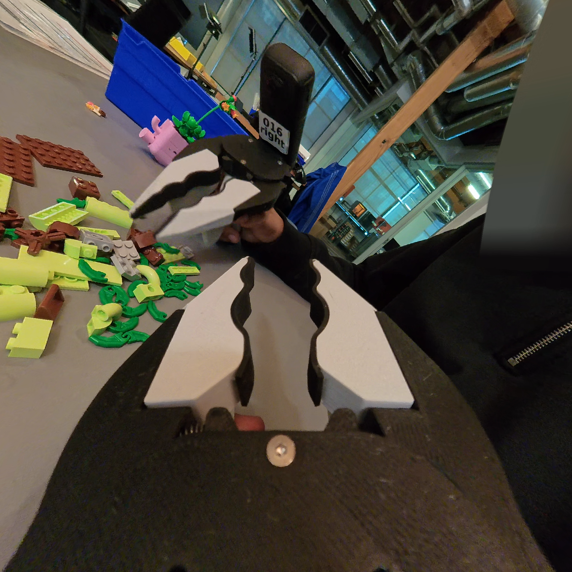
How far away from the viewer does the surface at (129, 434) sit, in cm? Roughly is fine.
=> 6 cm
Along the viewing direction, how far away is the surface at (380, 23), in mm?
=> 3276 mm
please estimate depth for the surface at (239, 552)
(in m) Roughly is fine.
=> 0.04 m
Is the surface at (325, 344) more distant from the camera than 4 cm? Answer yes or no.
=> yes
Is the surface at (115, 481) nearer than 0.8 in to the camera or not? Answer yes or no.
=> no
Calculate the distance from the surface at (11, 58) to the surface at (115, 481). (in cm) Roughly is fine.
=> 45 cm
